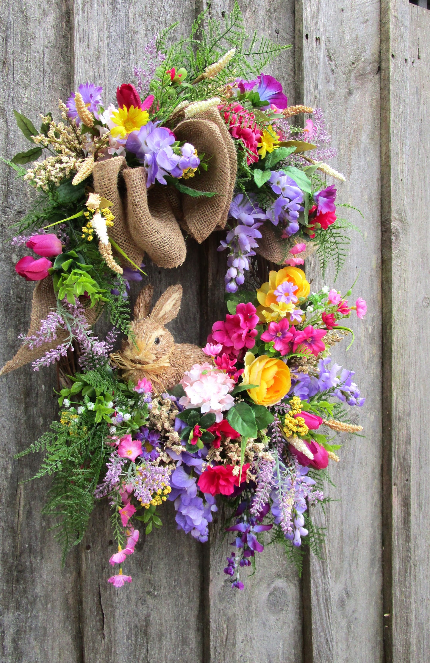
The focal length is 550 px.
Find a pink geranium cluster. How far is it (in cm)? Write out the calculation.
Pixel: (294, 338)
Opposite edges: (262, 333), (325, 345)
Span in the image = √((325 - 262)² + (345 - 333)²) = 64 px
Actual span ≈ 8.3 cm
Distance = focal length · actual span / span in the image = 550 · 8.3 / 64 = 71.3 cm
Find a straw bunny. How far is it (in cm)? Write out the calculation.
Pixel: (156, 342)
Opposite edges: (151, 286), (156, 391)
Span in the image = √((156 - 151)² + (391 - 286)²) = 105 px
Actual span ≈ 13.2 cm
Distance = focal length · actual span / span in the image = 550 · 13.2 / 105 = 69.1 cm
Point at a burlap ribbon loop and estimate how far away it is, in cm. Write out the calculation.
Pixel: (211, 178)
Opposite edges: (207, 237), (210, 109)
Span in the image = √((210 - 207)² + (237 - 109)²) = 128 px
Actual span ≈ 15.5 cm
Distance = focal length · actual span / span in the image = 550 · 15.5 / 128 = 66.6 cm
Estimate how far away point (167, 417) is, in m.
0.684
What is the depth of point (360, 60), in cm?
95.7
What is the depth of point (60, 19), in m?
0.767
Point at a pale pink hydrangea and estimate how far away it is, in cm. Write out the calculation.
Pixel: (207, 390)
Opposite edges: (185, 372), (230, 407)
Span in the image = √((230 - 185)² + (407 - 372)²) = 57 px
Actual span ≈ 7.0 cm
Distance = focal length · actual span / span in the image = 550 · 7.0 / 57 = 67.5 cm
